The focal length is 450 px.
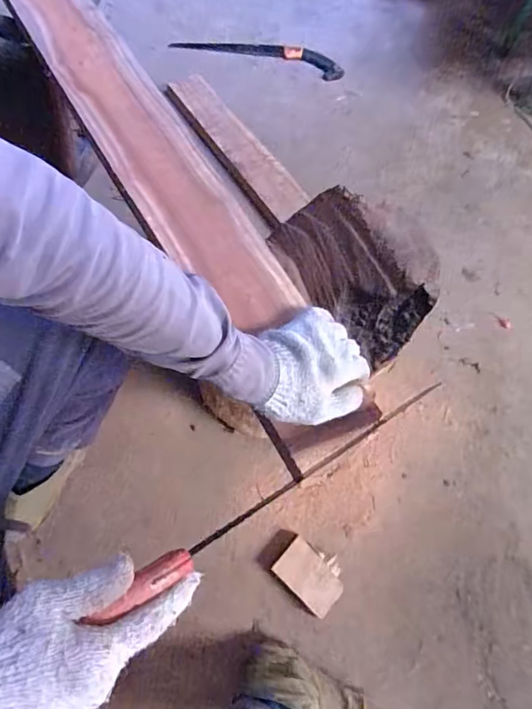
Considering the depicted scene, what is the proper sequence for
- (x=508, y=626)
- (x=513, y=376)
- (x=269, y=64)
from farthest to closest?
(x=269, y=64) → (x=513, y=376) → (x=508, y=626)

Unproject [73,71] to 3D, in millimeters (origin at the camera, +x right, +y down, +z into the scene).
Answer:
(-312, -458, 673)

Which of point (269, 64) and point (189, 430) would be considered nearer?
point (189, 430)

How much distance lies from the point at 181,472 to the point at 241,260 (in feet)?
1.58

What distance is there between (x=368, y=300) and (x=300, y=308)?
5.87 inches

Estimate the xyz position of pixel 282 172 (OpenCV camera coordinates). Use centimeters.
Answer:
(3.8, -45.8, 111.5)

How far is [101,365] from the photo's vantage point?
59.3 centimetres

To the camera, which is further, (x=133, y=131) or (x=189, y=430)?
(x=189, y=430)

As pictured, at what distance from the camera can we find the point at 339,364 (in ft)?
1.65

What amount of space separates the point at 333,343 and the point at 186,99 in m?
0.98

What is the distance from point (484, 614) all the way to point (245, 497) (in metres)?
0.46

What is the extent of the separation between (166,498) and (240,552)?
168mm

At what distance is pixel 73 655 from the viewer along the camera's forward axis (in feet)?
0.94

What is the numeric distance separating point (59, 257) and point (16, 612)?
0.24m

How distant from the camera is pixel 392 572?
874 mm

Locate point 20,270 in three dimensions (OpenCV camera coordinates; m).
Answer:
(-0.152, -0.052, 0.262)

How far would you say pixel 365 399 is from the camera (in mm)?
529

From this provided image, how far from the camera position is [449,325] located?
1065mm

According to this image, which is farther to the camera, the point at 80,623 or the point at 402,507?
the point at 402,507

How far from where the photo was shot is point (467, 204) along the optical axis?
1234 mm

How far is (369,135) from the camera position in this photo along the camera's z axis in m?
1.31

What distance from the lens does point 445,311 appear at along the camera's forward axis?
1.07 m

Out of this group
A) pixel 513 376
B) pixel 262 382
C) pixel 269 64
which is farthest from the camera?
pixel 269 64
